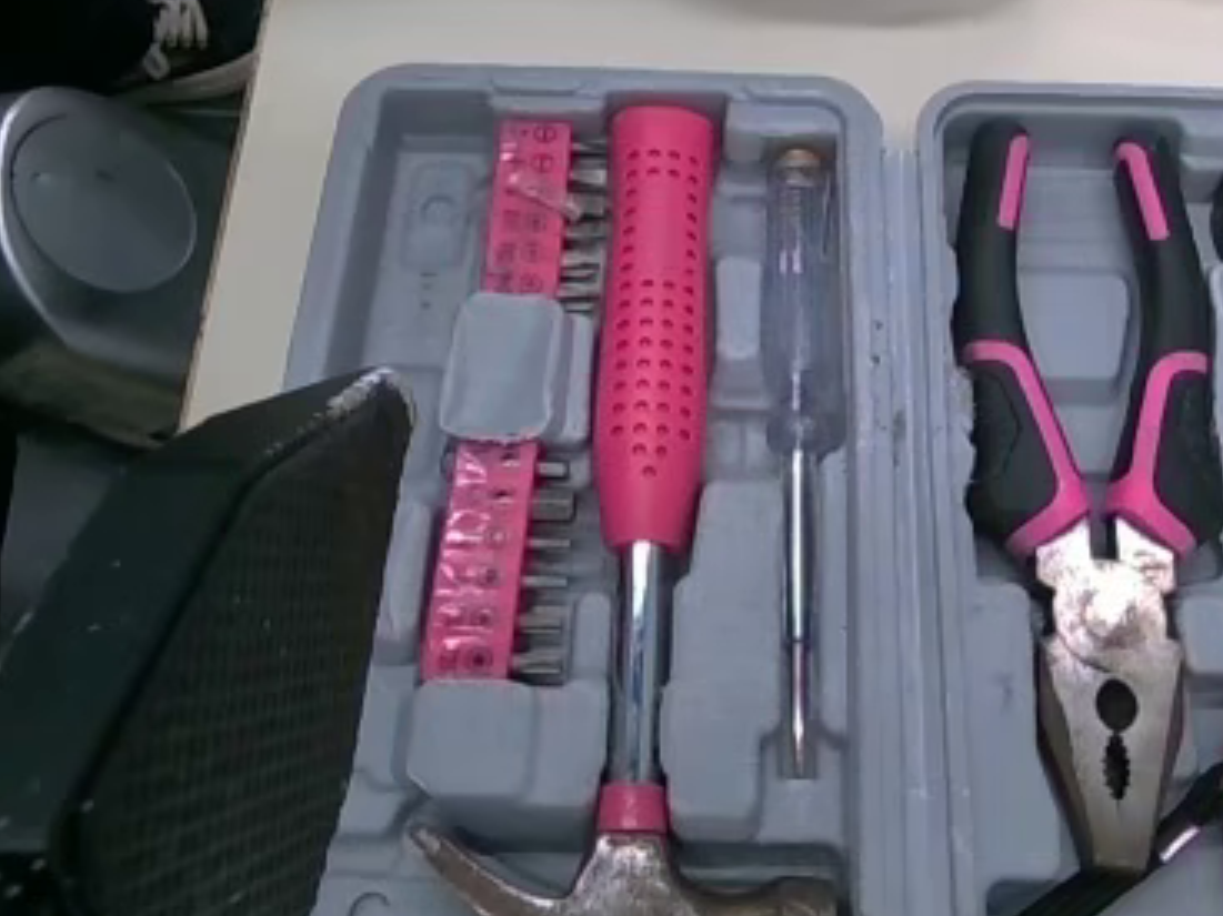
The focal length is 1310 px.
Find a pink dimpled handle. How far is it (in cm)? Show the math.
Position in the image: (651, 351)
Endpoints: (605, 325), (708, 329)
Apparent size = sqrt((708 - 605)**2 + (329 - 325)**2) = 103 px
True size ~ 2.1 cm
Depth = focal length * true size / apparent size = 1310 * 2.1 / 103 = 26.7 cm
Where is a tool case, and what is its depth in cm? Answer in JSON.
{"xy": [934, 821], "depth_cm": 21.7}
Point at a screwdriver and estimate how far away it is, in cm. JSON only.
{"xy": [801, 311], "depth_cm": 26.7}
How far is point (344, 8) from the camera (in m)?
0.32
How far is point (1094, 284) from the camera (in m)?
0.28
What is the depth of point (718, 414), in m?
0.26
